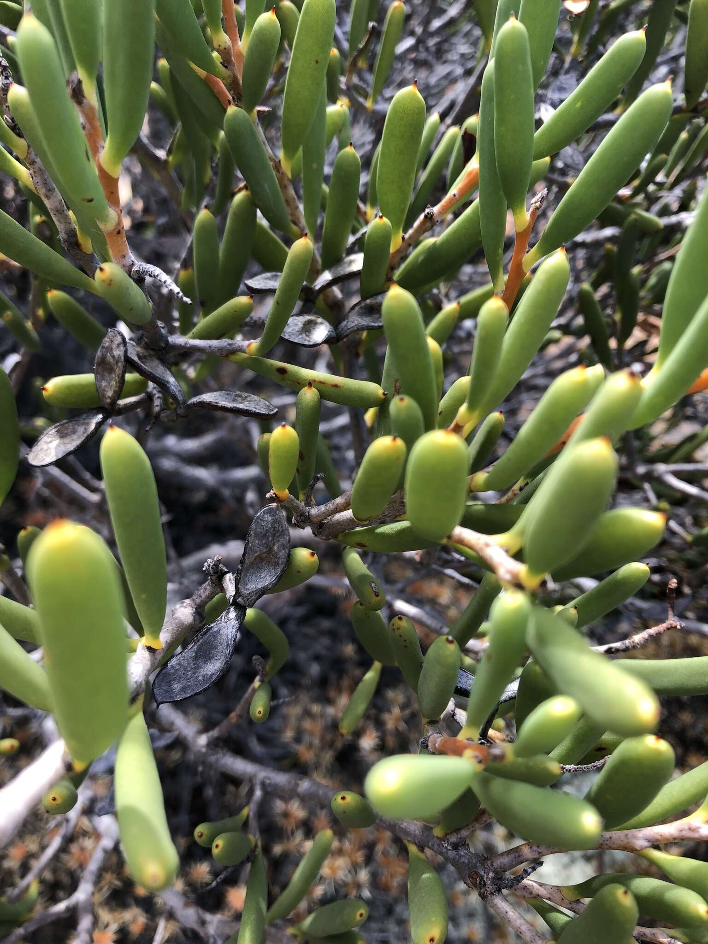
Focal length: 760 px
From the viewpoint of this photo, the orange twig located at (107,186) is 16 centimeters away.
